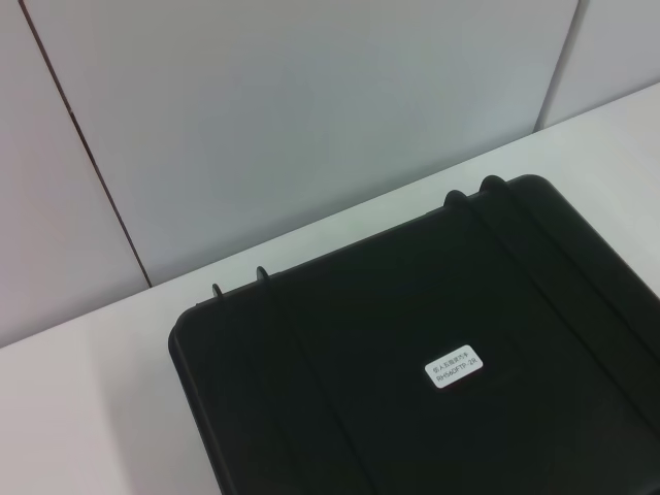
Q1. Find the distance between the pale panelled wall seen at (x=290, y=114) and the camera. Tell me briefly. (Use not visible if it's out of view.)
A1. Maybe 45.5 cm.

Q2. Camera distance of point (x=308, y=207)? Tell me briefly.
A2. Around 54.6 cm.

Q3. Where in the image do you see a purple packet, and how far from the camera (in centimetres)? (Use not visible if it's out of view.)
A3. not visible

